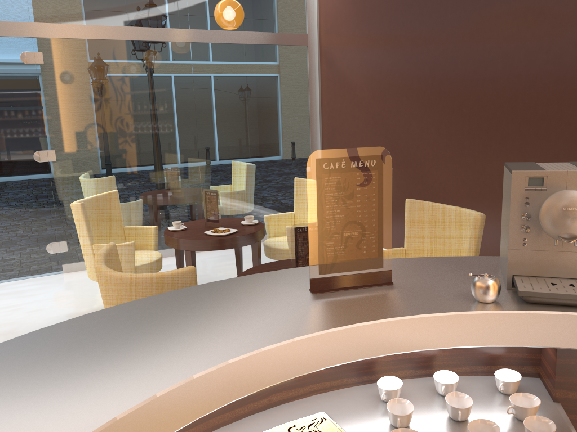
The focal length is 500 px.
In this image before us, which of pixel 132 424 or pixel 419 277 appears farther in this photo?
pixel 419 277

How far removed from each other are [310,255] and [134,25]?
16.1ft

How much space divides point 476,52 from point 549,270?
3174 mm

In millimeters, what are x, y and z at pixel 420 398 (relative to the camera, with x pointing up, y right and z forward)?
(-512, 368, 1398)

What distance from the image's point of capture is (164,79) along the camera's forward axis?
5.70m

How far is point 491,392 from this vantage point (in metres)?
1.41

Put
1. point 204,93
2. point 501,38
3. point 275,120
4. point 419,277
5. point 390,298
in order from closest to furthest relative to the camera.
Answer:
point 390,298 → point 419,277 → point 501,38 → point 204,93 → point 275,120

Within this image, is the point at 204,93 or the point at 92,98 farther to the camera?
the point at 204,93

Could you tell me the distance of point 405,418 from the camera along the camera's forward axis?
125 centimetres

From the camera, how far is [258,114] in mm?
6282

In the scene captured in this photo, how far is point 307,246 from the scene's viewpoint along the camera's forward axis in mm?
2856

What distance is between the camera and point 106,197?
14.7 ft

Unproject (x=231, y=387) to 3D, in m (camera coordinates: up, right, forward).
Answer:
(-0.37, -0.12, 1.08)

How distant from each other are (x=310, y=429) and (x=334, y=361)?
0.66 feet

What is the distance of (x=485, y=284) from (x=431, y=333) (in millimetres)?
194

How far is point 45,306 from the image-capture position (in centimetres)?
455

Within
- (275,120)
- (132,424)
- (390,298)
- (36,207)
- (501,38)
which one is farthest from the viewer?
(275,120)

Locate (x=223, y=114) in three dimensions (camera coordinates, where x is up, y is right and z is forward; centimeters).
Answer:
(124, -79, 608)

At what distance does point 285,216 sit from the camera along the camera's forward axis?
4.95m

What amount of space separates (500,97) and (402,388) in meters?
3.09

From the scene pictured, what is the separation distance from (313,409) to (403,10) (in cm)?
448

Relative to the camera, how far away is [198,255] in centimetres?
609

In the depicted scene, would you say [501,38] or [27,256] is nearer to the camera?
[501,38]
